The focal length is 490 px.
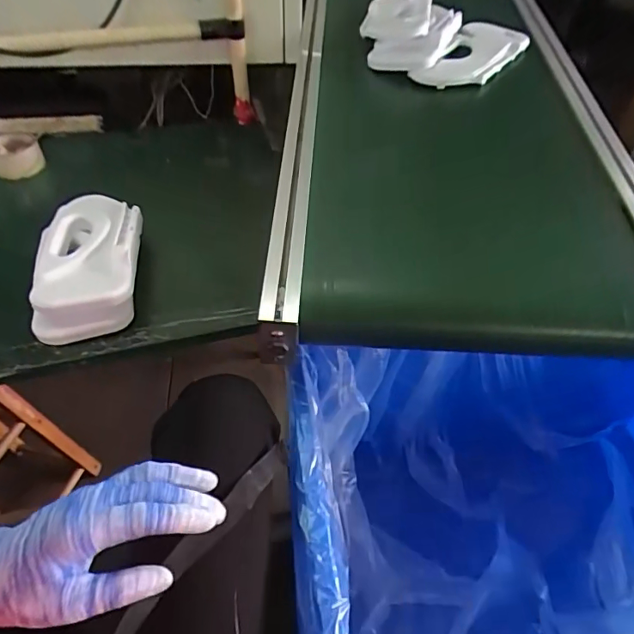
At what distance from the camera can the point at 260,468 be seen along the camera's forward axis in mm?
475

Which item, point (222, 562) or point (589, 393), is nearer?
point (222, 562)

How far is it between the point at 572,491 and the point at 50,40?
1.272m

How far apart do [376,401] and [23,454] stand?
1054 mm

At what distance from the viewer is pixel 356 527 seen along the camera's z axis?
746 millimetres

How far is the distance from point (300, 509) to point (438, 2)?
34.61 inches

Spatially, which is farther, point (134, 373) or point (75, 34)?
point (134, 373)

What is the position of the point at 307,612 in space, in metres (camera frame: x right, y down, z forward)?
(-0.008, 0.267, 0.442)

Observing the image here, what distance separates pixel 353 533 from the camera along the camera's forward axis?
0.737m

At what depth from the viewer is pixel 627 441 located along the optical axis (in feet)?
3.016

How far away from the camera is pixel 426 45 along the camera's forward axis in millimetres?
852

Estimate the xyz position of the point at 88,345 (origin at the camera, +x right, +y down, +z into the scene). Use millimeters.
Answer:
(-277, 35, 594)

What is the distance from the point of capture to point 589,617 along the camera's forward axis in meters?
0.692

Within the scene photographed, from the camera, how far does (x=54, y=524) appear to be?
290 mm

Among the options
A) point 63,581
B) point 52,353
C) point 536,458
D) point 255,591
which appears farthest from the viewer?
point 536,458

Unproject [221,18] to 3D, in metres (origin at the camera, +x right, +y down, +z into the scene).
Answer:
(-0.186, -0.578, 0.948)

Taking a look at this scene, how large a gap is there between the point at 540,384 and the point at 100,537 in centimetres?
73.4

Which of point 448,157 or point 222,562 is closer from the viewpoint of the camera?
point 222,562

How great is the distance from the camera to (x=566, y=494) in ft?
3.037

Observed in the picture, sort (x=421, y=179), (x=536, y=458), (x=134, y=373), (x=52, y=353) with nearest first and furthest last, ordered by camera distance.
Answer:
1. (x=52, y=353)
2. (x=536, y=458)
3. (x=421, y=179)
4. (x=134, y=373)

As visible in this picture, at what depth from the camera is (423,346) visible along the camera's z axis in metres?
0.551

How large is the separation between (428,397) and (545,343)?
27.7cm

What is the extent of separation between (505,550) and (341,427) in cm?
30.7
